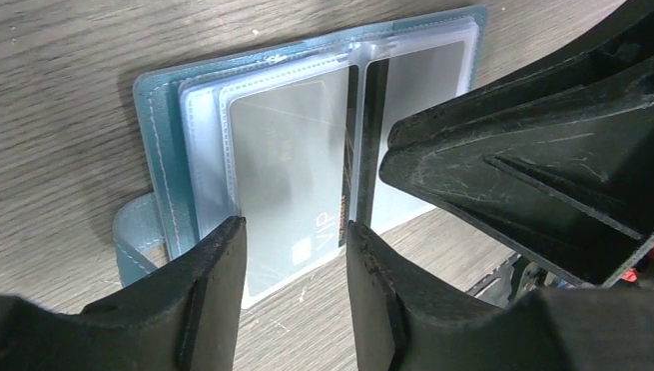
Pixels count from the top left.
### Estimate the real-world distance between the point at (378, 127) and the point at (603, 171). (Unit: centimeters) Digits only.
8.2

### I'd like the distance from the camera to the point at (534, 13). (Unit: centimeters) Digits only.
23.0

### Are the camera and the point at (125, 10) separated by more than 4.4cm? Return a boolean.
True

